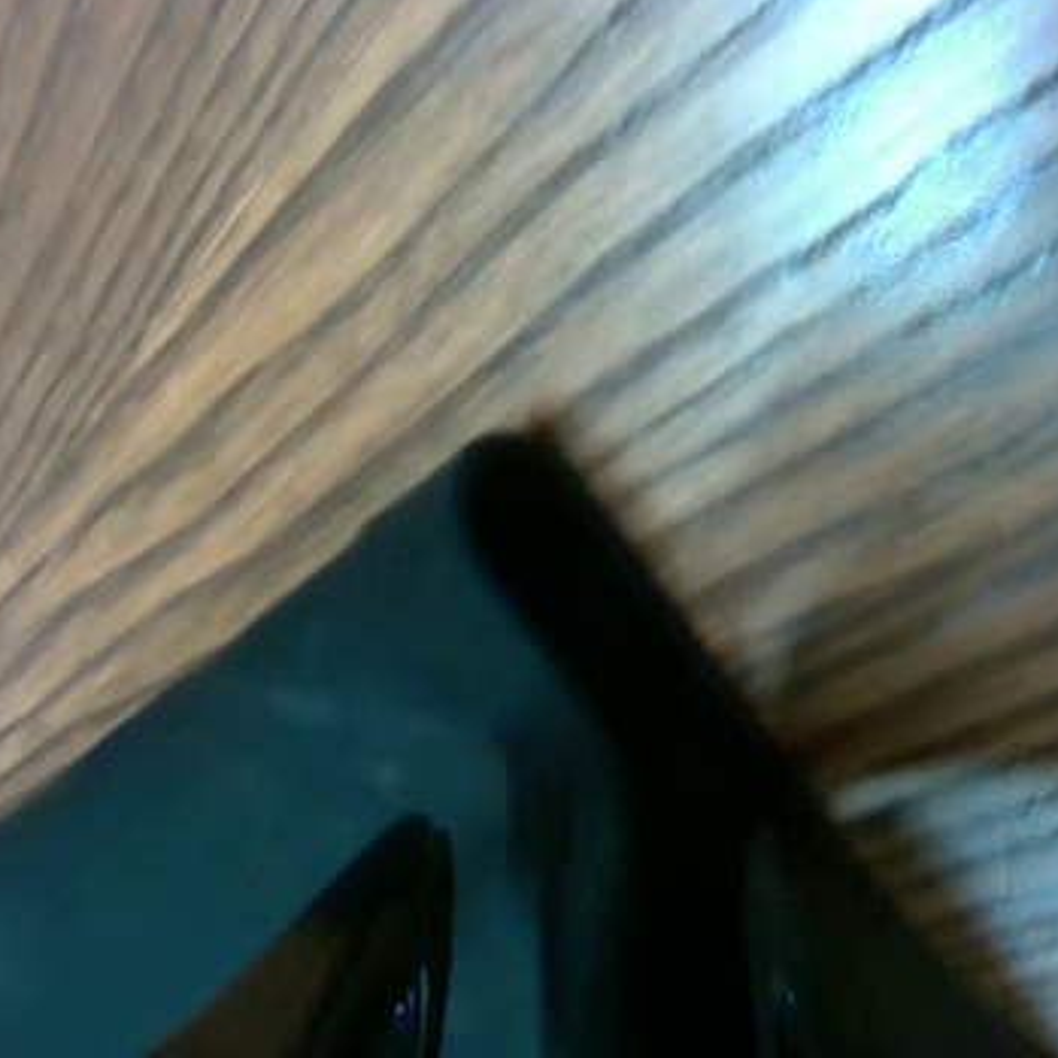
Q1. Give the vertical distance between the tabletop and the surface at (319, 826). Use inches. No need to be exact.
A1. It's 0 in up.

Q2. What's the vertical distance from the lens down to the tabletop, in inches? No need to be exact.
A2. The camera is at 3 in.

